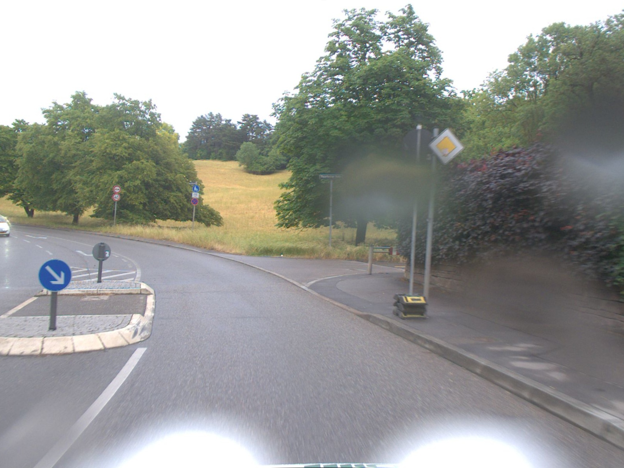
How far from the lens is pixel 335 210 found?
116 feet

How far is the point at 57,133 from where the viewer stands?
65852 mm

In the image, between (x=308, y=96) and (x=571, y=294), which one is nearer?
(x=571, y=294)

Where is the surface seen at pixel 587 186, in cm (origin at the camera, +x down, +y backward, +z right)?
(-67, -915, 403)

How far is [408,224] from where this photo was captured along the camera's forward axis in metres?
16.3

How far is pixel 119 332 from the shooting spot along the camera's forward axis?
8.40 metres

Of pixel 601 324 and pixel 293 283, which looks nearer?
pixel 601 324

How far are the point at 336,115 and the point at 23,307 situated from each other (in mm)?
22974

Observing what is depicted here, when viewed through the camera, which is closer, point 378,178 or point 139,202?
point 378,178

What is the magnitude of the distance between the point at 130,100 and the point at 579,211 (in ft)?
181

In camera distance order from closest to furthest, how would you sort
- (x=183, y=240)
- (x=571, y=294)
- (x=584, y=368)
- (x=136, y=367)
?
(x=584, y=368), (x=136, y=367), (x=571, y=294), (x=183, y=240)

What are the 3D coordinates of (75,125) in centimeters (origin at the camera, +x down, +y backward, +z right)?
(-1017, -6242, -2333)

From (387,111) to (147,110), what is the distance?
106 ft

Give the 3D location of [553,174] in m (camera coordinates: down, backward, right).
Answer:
(-0.95, -10.40, 4.02)

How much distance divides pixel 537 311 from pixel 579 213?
202 cm

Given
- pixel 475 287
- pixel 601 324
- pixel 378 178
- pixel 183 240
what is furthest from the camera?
pixel 183 240

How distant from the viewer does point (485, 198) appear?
12.2 meters

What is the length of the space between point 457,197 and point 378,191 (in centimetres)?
2094

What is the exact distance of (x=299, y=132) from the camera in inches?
1311

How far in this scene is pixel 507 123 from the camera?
72.3m

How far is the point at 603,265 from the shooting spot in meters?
8.62

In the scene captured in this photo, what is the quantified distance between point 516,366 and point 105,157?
177 ft

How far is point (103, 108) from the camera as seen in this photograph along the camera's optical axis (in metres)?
58.5
